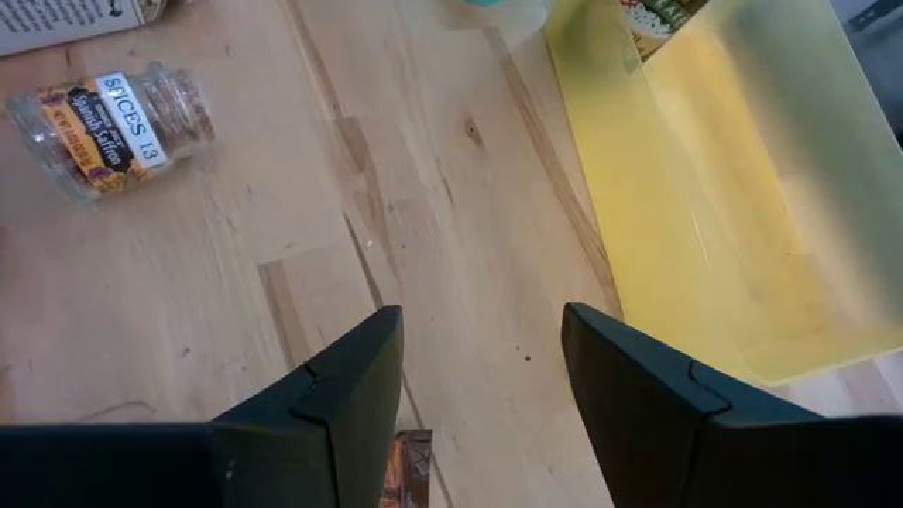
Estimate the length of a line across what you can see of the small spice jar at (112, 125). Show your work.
True span ~ 3.9 cm
Edge pixels: (97, 77), (132, 184)
Apparent span = sqrt((132 - 97)**2 + (184 - 77)**2) = 113 px
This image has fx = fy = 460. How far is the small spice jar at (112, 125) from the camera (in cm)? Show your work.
Distance from the camera = focal length * true span / apparent span = 460 * 3.9 / 113 = 15.9 cm
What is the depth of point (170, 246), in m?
0.189
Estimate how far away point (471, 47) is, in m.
0.277
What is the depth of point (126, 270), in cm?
18.1
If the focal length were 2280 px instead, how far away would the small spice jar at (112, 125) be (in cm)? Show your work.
Distance from the camera = focal length * true span / apparent span = 2280 * 3.9 / 113 = 78.7 cm
